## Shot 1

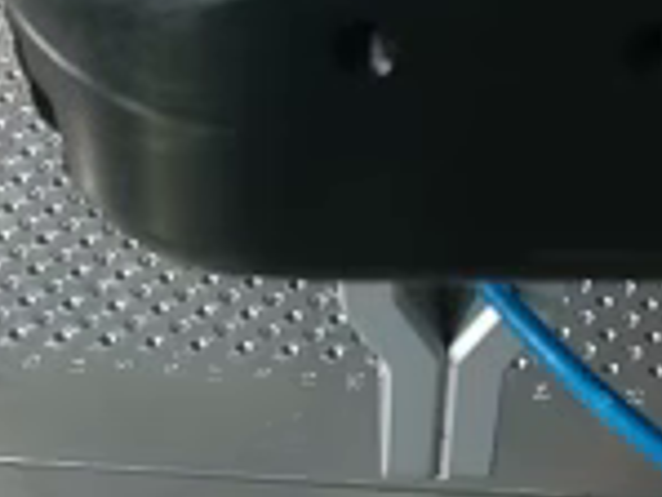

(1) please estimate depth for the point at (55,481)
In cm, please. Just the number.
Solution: 53.4
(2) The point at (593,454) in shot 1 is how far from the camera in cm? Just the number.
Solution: 54.8
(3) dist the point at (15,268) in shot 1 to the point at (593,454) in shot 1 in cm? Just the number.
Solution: 27.2
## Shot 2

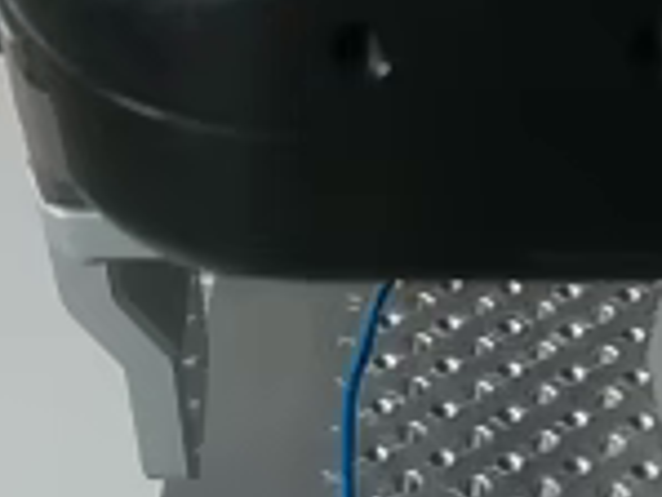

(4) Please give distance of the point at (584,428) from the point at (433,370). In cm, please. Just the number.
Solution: 5.2
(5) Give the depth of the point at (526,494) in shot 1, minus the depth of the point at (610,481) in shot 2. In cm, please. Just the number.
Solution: 14.3
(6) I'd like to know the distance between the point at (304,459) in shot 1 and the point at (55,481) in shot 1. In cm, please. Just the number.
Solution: 10.0
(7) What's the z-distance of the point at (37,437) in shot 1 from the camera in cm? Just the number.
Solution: 55.0
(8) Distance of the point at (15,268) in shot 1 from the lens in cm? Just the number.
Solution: 62.0
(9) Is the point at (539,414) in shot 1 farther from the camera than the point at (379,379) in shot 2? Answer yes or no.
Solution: Yes.
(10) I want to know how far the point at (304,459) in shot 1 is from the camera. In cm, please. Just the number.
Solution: 54.4
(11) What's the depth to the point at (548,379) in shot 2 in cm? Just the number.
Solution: 42.4
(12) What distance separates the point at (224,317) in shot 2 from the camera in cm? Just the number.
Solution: 44.9
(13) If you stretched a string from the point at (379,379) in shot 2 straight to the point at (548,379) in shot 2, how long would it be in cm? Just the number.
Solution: 5.3
